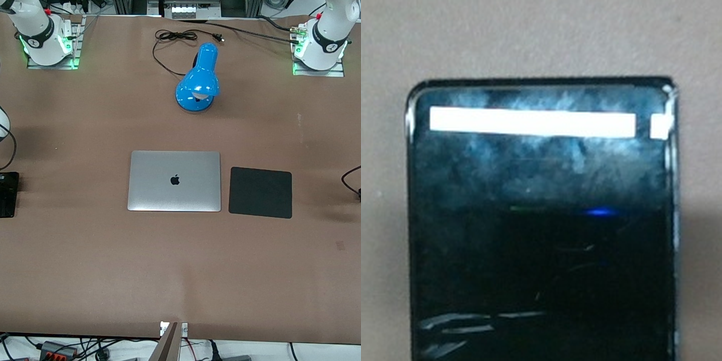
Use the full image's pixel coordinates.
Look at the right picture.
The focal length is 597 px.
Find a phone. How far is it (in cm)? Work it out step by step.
Position in the image: (541, 302)
Endpoints: (410, 322), (674, 318)
Apparent size = √((674 - 410)² + (322 - 318)²) = 264 px
True size ≈ 6.7 cm
Depth = focal length × true size / apparent size = 597 × 6.7 / 264 = 15.2 cm
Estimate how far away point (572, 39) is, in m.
0.161
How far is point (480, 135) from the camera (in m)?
0.149
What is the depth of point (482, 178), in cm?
14.9
